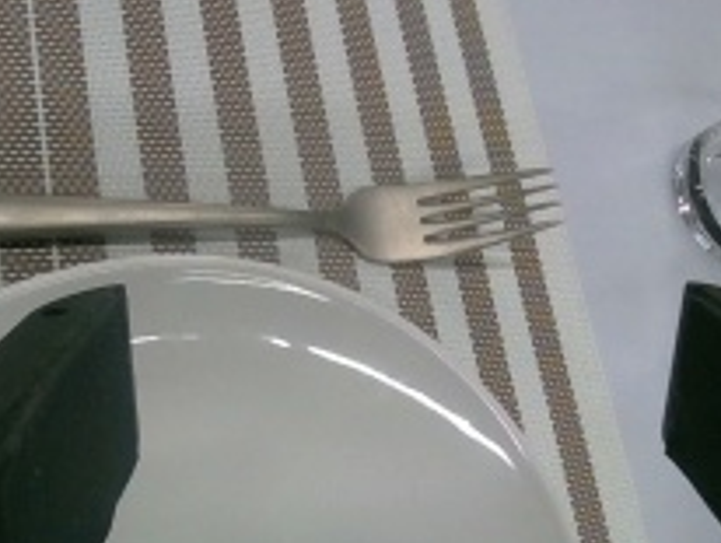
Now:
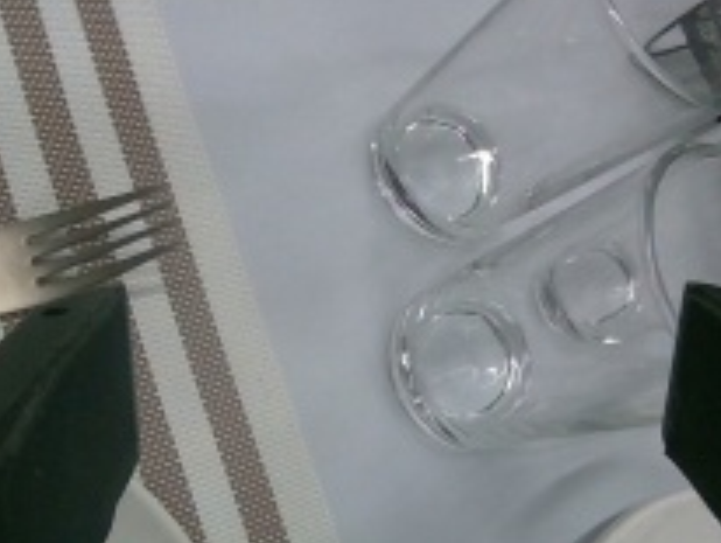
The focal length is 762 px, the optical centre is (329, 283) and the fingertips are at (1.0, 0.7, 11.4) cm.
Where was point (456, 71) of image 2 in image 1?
out of view
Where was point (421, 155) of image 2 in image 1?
[719, 183]
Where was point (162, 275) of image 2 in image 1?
[511, 253]
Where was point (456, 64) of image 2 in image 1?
out of view
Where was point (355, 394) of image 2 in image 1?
[655, 392]
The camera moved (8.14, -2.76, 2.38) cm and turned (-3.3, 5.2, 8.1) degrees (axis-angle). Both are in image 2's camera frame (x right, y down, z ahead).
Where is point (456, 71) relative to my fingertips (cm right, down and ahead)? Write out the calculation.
Same point in image 1: out of view, so can't triangulate
Depth ≈ 23.1 cm
Right of the camera = (x - centre x) · depth / focal length = (456 - 329) · 23.1 / 762 = 3.9 cm
Down from the camera = (y - centre y) · depth / focal length = (71 - 283) · 23.1 / 762 = -6.4 cm
Offset = (right, down, depth) - fingertips = (3.9, -6.4, 23.1) - (1.0, 0.7, 11.4) = (2.9, -7.1, 11.7) cm
Would the fingertips close on that exact spot? no
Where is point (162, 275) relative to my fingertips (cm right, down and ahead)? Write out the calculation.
Same point in image 1: (511, 253)
Lens distortion: small
Corrected for the turn = (511, 253) rotated by (3.3, -5.2, -8.1) degrees = (431, 190)
Disparity in x = 431 - 162 = 269 px
Pixels from centre = 431 - 329 = 102 px
Depth = (focal length · move right - pixels from centre · move ahead) / disparity = (762 · 8.14 - 102 · 2.38) / 269 = (6202.68 - 242.76) / 269 = 5959.92 / 269 = 22.2 cm
Right of the camera = (x - centre x) · depth / focal length = (162 - 329) · 22.2 / 762 = -4.9 cm
Down from the camera = (y - centre y) · depth / focal length = (275 - 283) · 22.2 / 762 = -0.2 cm
Offset = (right, down, depth) - fingertips = (-4.9, -0.2, 22.2) - (1.0, 0.7, 11.4) = (-5.9, -0.9, 10.8) cm
Would the fingertips close on that exact spot? no
